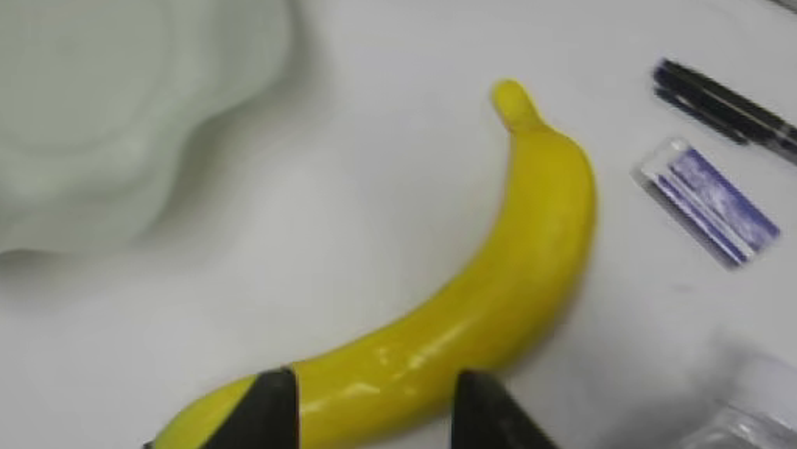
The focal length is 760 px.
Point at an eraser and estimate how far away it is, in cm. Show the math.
Position in the image: (677, 175)
Edges: (654, 153), (760, 254)
Span in pixels = √((760 − 654)² + (254 − 153)²) = 146 px
Physical span ≈ 4.9 cm
Distance = focal length × physical span / span in pixels = 760 × 4.9 / 146 = 25.5 cm
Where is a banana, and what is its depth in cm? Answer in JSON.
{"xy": [377, 385], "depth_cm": 24.9}
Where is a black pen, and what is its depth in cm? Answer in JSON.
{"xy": [691, 92], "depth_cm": 28.1}
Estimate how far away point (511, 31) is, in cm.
30.3
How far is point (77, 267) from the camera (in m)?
0.303
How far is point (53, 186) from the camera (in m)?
0.309
